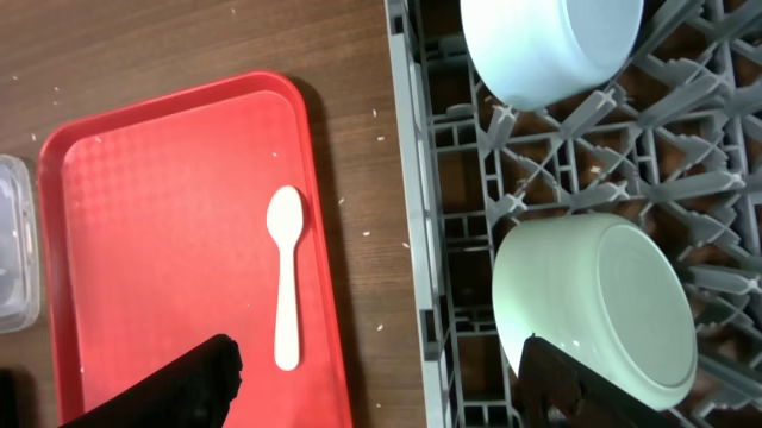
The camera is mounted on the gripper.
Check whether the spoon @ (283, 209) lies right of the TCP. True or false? False.
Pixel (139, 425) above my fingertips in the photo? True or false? False.
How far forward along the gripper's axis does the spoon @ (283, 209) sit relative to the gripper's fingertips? 236 millimetres.
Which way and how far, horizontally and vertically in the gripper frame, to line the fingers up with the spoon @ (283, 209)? Left: 83 millimetres / down: 67 millimetres.
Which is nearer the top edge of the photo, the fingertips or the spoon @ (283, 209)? The spoon @ (283, 209).
